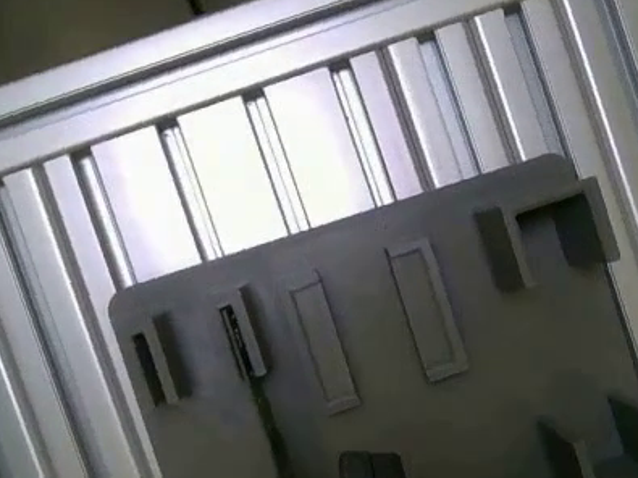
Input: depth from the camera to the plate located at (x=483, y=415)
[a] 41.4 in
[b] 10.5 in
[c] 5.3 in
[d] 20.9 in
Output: b
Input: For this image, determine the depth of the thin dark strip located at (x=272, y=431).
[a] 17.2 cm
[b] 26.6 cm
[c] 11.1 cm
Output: b
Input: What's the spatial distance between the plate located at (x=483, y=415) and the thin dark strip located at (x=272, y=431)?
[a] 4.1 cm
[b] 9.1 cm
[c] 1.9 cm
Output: b
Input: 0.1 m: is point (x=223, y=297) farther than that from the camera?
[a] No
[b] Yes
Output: b
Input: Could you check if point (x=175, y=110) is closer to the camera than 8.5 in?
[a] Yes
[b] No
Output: b
